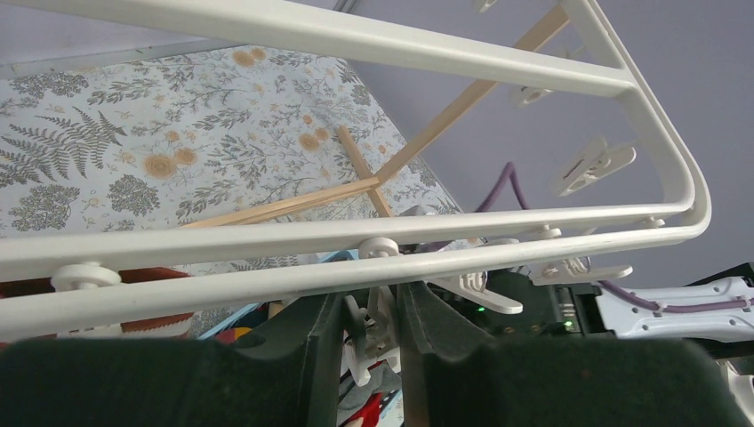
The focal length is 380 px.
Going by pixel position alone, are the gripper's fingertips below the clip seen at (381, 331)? no
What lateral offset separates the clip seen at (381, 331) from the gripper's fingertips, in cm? right by 0.3 centimetres
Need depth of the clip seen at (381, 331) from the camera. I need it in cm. 12.9 centimetres
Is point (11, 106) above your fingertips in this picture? yes
